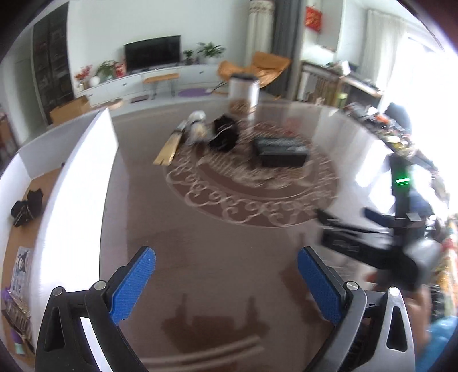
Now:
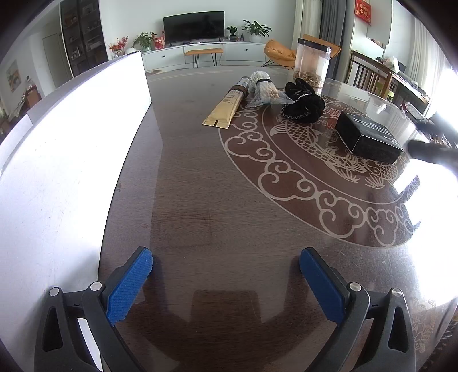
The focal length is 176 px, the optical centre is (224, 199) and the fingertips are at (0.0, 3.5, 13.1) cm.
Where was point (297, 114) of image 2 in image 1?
[219, 145]
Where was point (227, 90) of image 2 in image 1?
[171, 133]
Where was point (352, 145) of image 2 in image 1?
[260, 161]
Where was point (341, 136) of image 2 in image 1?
[254, 154]
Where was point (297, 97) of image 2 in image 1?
[218, 133]
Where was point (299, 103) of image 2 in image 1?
[220, 136]
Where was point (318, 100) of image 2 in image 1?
[235, 131]
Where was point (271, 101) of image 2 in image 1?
[198, 140]
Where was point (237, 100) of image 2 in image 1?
[177, 141]
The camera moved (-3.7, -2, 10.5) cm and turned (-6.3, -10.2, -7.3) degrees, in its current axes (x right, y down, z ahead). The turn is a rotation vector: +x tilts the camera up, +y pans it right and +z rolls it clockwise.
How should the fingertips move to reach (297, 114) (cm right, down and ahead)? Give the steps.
Match in image 1: (219, 145)
Lens distortion: too large to triangulate
Estimated depth ~ 20.2 cm
Right of the camera ~ 9.8 cm
Down from the camera ~ -11.4 cm
Offset = (right, down, depth) - fingertips = (9.8, -11.4, 20.2) - (0.0, 3.5, 13.1) = (9.8, -14.9, 7.1) cm
If I closed now, would that point be between the fingertips? no
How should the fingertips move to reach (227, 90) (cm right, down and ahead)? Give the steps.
Match in image 1: (171, 133)
Lens distortion: too large to triangulate
Estimated depth ~ 27.1 cm
Right of the camera ~ 0.6 cm
Down from the camera ~ -19.4 cm
Offset = (right, down, depth) - fingertips = (0.6, -19.4, 27.1) - (0.0, 3.5, 13.1) = (0.6, -22.9, 14.0) cm
If I closed now, would that point be between the fingertips? no
